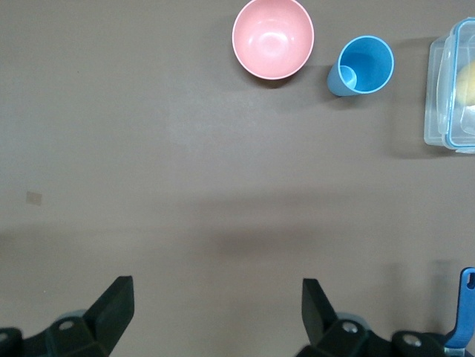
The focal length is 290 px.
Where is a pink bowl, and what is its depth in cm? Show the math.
Location: (272, 30)
Edge pixels: (232, 39), (313, 39)
Span in the image = 313 - 232 = 81 px
True span: about 13.4 cm
Distance = focal length * true span / span in the image = 290 * 13.4 / 81 = 48.0 cm
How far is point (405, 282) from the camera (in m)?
0.570
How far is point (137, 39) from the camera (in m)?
0.526
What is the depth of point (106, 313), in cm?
11.9
